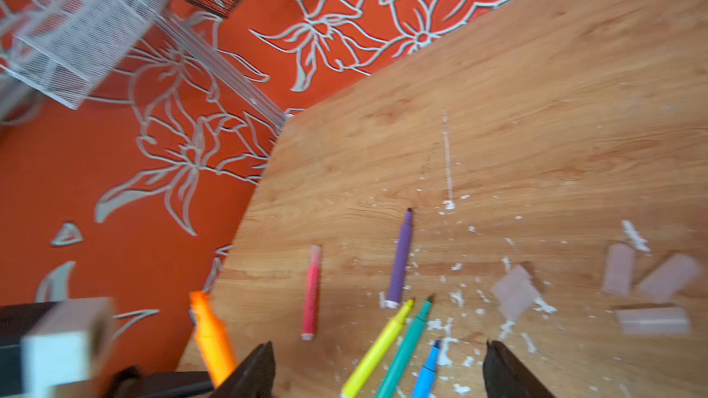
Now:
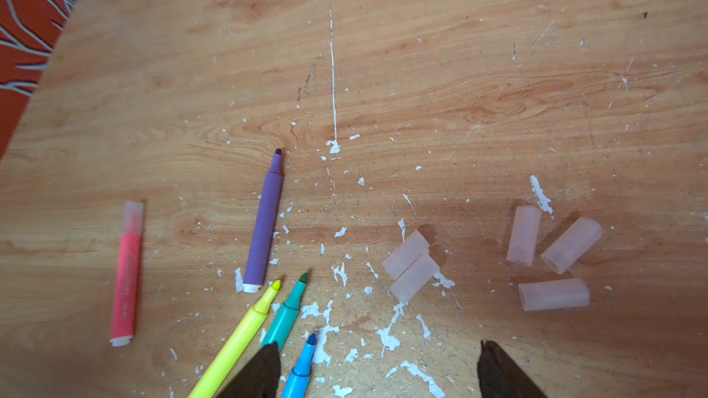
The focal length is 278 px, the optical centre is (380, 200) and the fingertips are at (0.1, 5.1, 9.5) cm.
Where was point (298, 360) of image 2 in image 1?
[426, 360]
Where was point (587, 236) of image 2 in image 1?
[683, 271]
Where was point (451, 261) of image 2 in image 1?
[551, 291]
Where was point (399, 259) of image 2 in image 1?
[505, 287]
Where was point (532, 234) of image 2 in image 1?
[626, 269]
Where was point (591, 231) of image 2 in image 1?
[687, 267]
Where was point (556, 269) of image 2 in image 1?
[654, 300]
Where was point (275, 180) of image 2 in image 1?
[408, 230]
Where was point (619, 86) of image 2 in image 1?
out of view
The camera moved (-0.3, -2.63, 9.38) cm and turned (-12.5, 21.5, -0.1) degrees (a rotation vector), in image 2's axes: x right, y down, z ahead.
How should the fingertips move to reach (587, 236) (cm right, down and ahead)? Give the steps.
In image 1: (683, 271)
Lens distortion: small
Without the rotation = (683, 271) rotated by (12.5, -21.5, 0.1) degrees = (511, 199)
Parallax in x = 511 - 587 = -76 px
Pixels from centre = 511 - 380 = 131 px
Depth = (focal length × move right - pixels from centre × move ahead) / parallax = (278 × (-0.3) - 131 × 9.38) / (-76) = (-83.4 - 1228.78) / (-76) = -1312.18 / (-76) = 17.3 cm
Right of the camera ≈ 13.0 cm
Down from the camera ≈ 2.1 cm
From the fingertips = (right, down, depth) - fingertips = (13.0, 2.1, 17.3) - (0.1, 5.1, 9.5) = (12.9, -3.0, 7.8) cm
Is that point where the fingertips would close? no
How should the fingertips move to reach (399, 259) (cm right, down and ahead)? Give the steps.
In image 1: (505, 287)
Lens distortion: small, but non-square pixels can throw off triangulation
Depth ≈ 20.3 cm
Right of the camera ≈ 1.4 cm
Down from the camera ≈ 4.0 cm
From the fingertips = (right, down, depth) - fingertips = (1.4, 4.0, 20.3) - (0.1, 5.1, 9.5) = (1.3, -1.1, 10.8) cm
Is that point where the fingertips would close? no
